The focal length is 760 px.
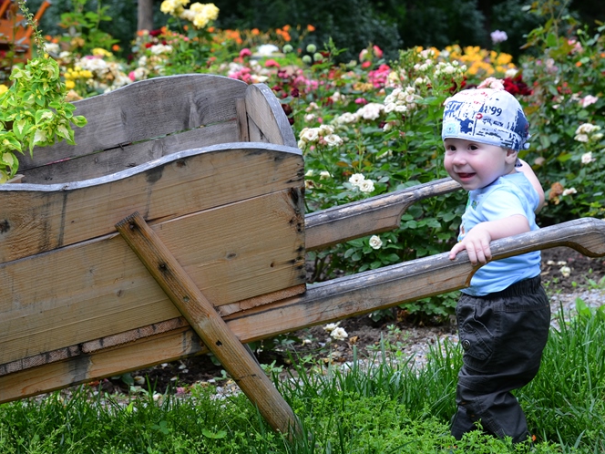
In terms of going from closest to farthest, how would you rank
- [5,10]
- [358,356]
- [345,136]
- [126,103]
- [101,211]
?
[101,211] < [126,103] < [358,356] < [345,136] < [5,10]

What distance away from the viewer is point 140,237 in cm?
171

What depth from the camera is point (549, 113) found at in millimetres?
4273

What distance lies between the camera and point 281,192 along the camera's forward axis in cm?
176

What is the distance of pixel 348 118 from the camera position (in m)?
3.65

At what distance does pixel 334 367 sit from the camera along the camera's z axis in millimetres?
2675

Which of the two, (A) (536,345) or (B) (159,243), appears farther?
(A) (536,345)

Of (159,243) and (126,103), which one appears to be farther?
(126,103)

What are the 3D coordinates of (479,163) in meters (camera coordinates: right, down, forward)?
(0.48, -0.17, 2.01)

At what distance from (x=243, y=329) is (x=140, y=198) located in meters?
0.41

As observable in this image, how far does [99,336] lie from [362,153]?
1.91 meters

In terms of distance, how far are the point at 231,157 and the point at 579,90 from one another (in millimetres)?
3354

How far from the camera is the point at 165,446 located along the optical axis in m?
2.18

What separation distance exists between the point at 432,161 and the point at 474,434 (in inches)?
70.4

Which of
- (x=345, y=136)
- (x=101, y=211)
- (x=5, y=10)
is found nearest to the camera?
(x=101, y=211)

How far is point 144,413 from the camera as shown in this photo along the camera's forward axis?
7.67ft

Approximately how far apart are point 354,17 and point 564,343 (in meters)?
12.2

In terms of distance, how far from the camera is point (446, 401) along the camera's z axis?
95.0 inches

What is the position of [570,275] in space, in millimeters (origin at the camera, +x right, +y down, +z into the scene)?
(1360, 247, 3788)

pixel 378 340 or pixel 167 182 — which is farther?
pixel 378 340

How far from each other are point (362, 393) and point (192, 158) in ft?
3.68

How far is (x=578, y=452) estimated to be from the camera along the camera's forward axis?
2021 mm

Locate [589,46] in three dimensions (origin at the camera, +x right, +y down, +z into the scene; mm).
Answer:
(1804, -1140, 4700)
